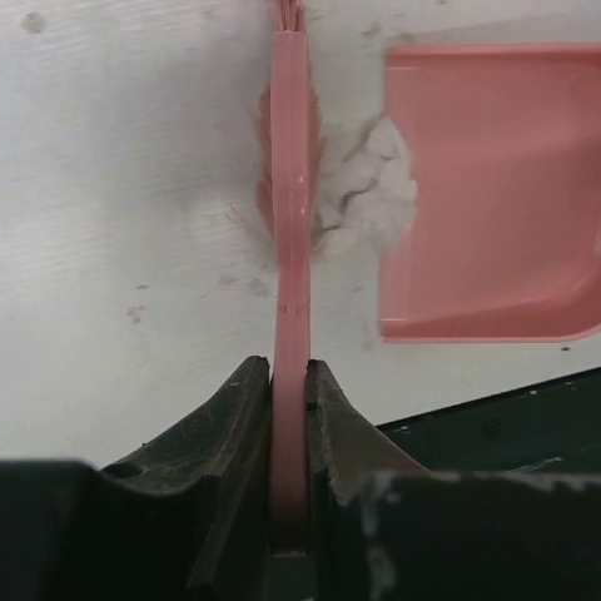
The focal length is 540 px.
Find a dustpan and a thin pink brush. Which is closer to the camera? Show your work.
Dustpan: pixel (537, 124), depth ≈ 25.9 cm
Thin pink brush: pixel (286, 100), depth ≈ 14.5 cm
Depths: 14.5 < 25.9
Answer: thin pink brush
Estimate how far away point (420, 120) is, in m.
0.25
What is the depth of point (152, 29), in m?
0.21
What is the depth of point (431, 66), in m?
0.24
